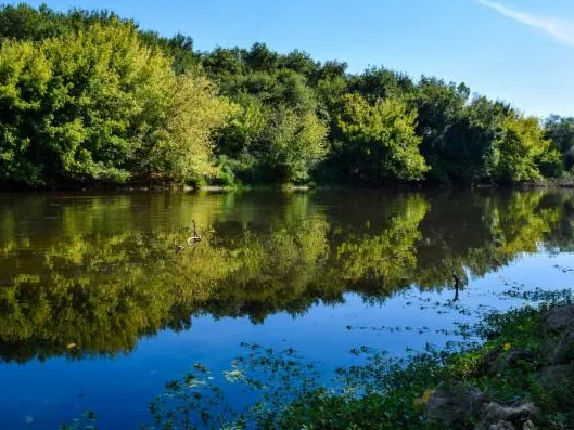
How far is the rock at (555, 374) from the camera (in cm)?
659.0
